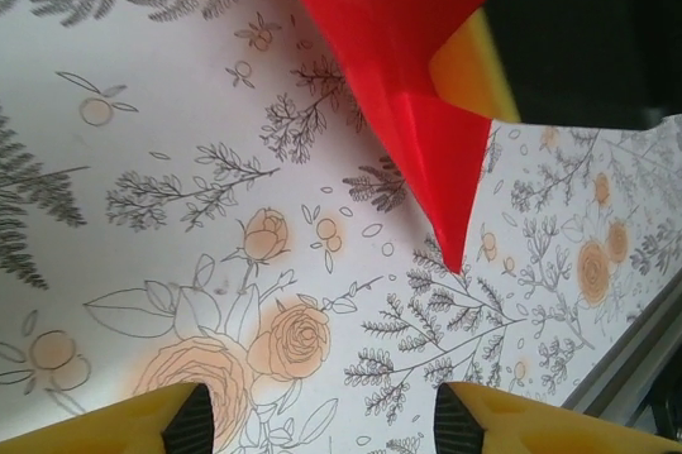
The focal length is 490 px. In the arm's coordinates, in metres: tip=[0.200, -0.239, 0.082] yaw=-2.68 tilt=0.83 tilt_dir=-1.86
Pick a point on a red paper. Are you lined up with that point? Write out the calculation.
Red paper: at (378, 22)
Where the gripper would land if lowered straight down: (184, 360)
Gap right in the picture ~ 0.042 m
Gap up in the picture ~ 0.102 m
Picture right, in the arm's axes = (cos(yaw), sin(yaw)) = (cos(-2.68), sin(-2.68)) = (-0.895, -0.445)
Picture up, in the arm's axes = (-sin(yaw), cos(yaw)) = (0.445, -0.895)
Move = gap right * picture right + gap up * picture up = 0.042 * (-0.895, -0.445) + 0.102 * (0.445, -0.895) = (0.008, -0.110) m
Goal = tip + move = (0.200, -0.239) + (0.008, -0.110) = (0.208, -0.349) m
Length of the move = sqrt(0.008**2 + (-0.110)**2) = 0.110 m
Lined up (within 0.02 m)? 0.110 >= 0.02, so no
